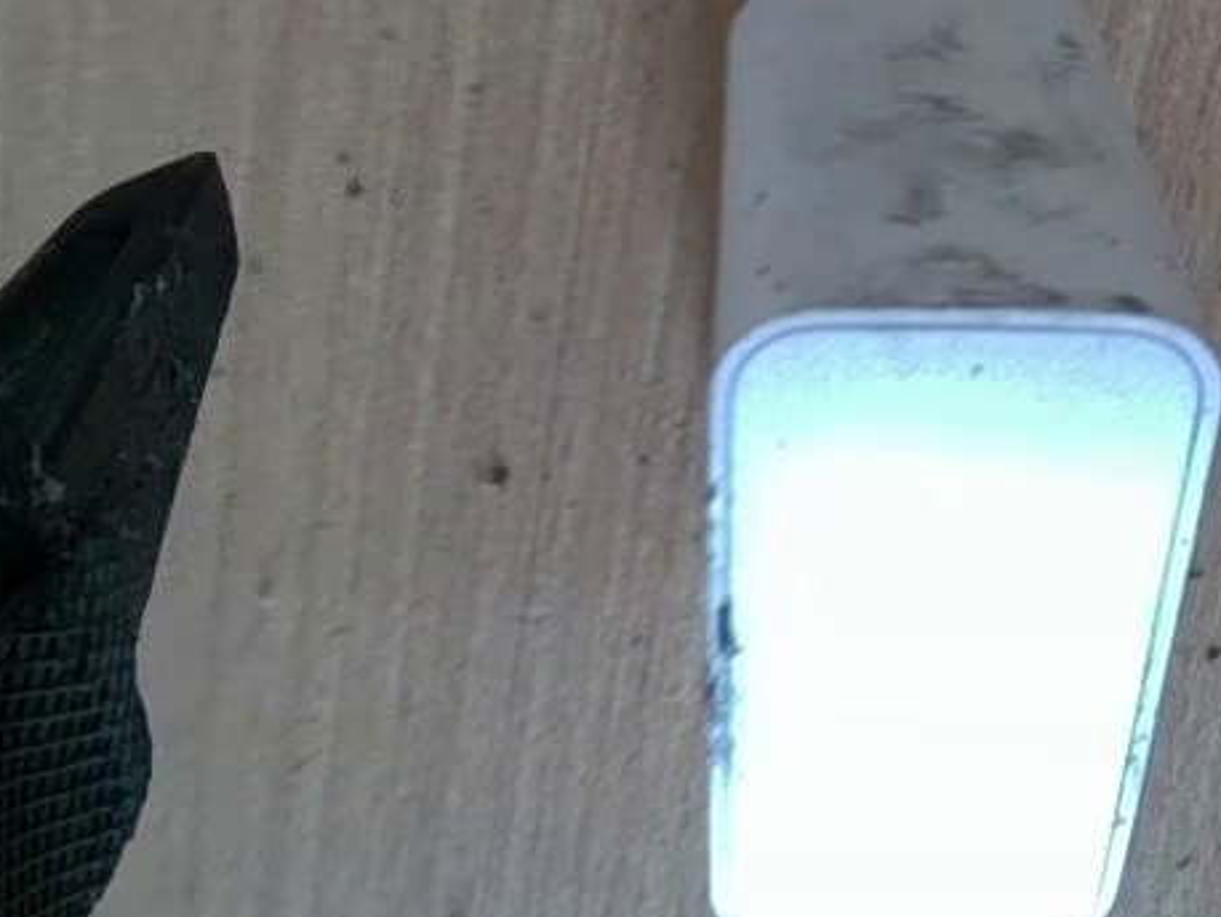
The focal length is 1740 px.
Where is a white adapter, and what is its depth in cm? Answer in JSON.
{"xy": [969, 377], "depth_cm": 10.2}
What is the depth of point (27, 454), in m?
0.087
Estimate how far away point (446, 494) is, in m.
0.181
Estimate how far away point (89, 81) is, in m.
0.173
